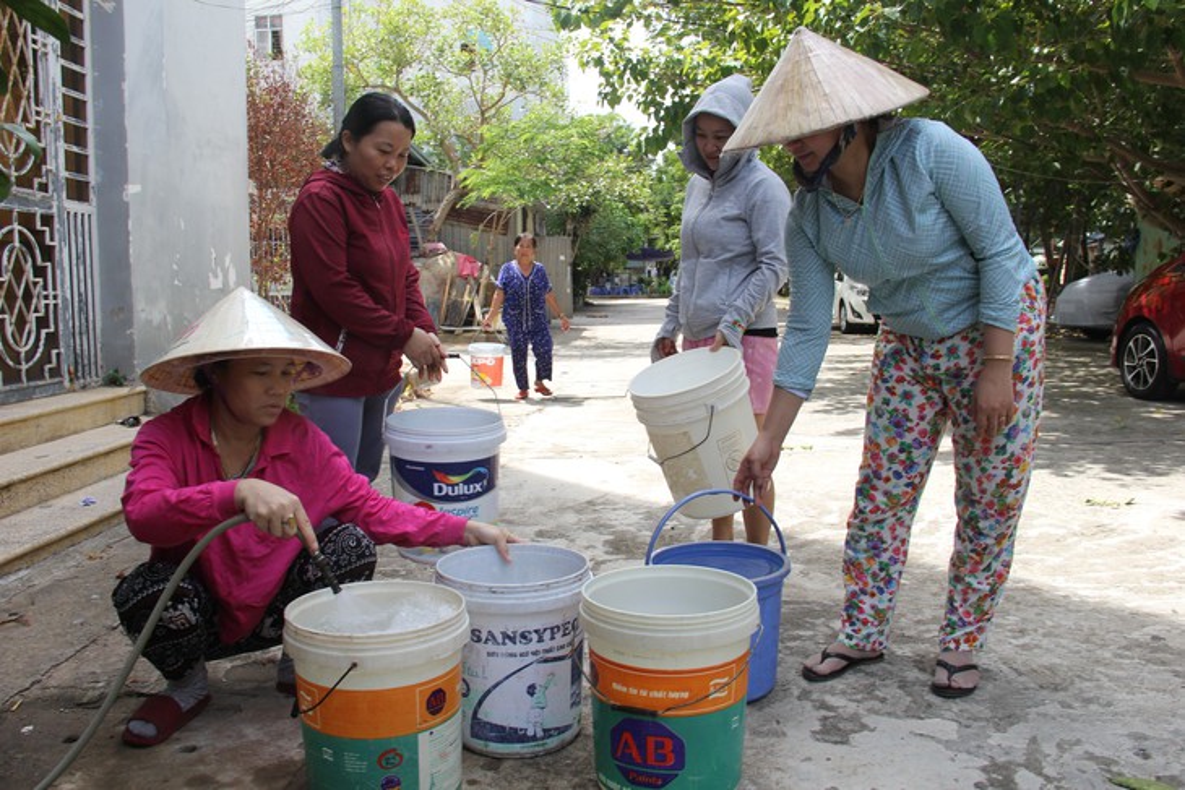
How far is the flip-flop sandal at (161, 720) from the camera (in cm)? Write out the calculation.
Endpoints: (138, 748), (205, 694)
Actual size ≈ 23.7 cm
Apparent size = √((205 − 138)² + (748 − 694)²) = 86 px
Focal length ≈ 1030 px
Distance from the camera = focal length × actual size ÷ apparent size = 1030 × 23.7 ÷ 86 = 283.8 cm
